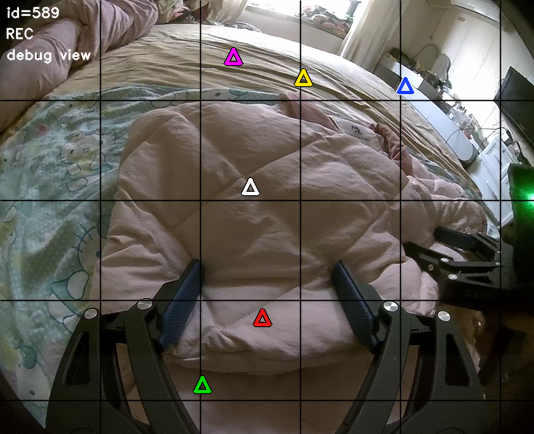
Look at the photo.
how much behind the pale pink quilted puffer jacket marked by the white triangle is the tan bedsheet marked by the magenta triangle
33.1 cm
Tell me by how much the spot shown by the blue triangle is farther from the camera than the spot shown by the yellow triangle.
102.1 cm
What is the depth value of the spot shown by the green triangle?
8.1 cm
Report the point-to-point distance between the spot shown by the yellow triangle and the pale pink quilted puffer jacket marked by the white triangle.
48.2 cm
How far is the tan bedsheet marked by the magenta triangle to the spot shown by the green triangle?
65.2 cm
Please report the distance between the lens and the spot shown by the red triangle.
8.6 cm
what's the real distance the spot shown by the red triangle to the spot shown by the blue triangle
242.6 cm
